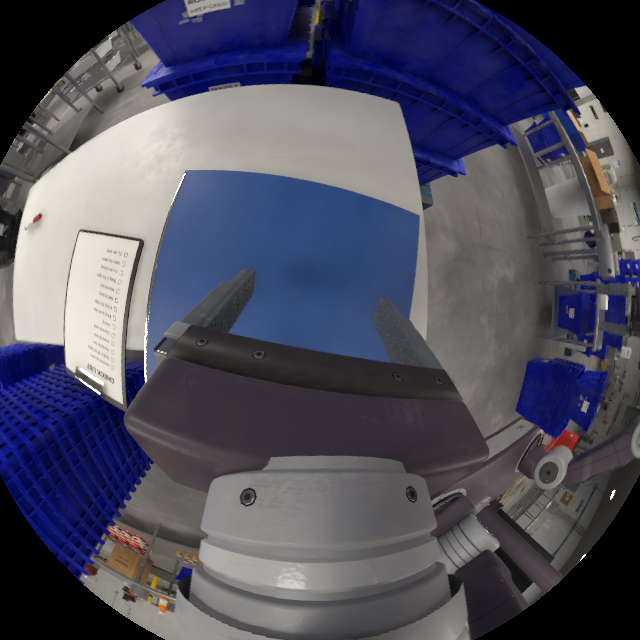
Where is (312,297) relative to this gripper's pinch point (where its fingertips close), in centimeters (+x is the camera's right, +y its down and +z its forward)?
(-0.5, -0.2, 4.3)

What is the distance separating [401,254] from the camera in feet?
0.792

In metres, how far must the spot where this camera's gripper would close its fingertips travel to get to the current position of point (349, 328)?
0.070

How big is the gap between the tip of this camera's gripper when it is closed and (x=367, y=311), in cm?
7.9

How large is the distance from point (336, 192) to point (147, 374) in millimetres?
322

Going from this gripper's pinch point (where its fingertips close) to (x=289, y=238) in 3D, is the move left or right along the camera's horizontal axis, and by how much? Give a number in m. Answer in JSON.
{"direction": "left", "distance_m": 0.031}

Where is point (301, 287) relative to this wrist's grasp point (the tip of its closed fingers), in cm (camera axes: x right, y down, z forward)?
(-1.7, -1.3, 4.1)

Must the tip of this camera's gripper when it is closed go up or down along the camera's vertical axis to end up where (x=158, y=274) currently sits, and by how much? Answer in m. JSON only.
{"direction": "up", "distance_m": 0.032}

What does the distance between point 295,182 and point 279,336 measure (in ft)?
0.592

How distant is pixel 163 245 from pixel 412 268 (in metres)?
0.305

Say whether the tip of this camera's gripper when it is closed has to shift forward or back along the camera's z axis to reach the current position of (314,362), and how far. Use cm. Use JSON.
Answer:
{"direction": "back", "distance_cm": 11.3}

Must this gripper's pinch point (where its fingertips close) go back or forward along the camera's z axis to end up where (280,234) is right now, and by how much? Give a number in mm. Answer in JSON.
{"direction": "forward", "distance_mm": 33}

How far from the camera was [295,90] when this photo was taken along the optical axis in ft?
0.814

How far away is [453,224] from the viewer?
1.127 metres

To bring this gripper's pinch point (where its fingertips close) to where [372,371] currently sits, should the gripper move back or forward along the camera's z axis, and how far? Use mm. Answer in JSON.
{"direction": "back", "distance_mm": 110}

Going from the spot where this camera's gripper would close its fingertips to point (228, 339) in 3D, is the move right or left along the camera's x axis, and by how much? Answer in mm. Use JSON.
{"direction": "left", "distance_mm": 30}

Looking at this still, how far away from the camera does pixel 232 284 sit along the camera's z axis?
0.440 ft

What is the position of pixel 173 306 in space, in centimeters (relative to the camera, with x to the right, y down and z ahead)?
(-16.6, -1.5, 20.3)

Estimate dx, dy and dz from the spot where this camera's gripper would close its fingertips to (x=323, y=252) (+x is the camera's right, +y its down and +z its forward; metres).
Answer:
(0.006, -0.052, 0.042)

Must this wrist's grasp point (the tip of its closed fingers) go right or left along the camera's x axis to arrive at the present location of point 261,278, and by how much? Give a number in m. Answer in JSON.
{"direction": "left", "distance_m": 0.059}
